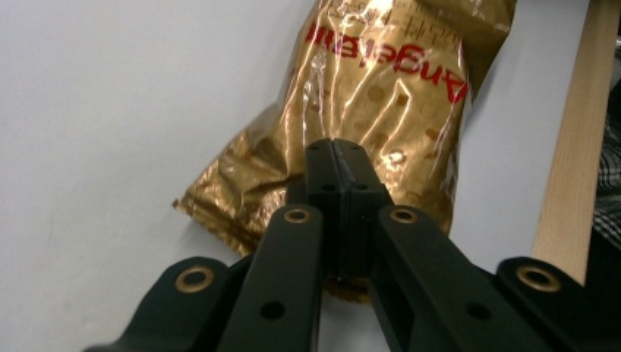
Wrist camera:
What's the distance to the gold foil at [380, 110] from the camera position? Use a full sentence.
In this image, the depth of the gold foil at [380, 110] is roughly 12 cm.

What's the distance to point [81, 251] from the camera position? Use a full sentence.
In this image, the depth of point [81, 251] is roughly 11 cm.

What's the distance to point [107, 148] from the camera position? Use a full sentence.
In this image, the depth of point [107, 148] is roughly 13 cm.

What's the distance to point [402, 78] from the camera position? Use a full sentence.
In this image, the depth of point [402, 78] is roughly 12 cm.

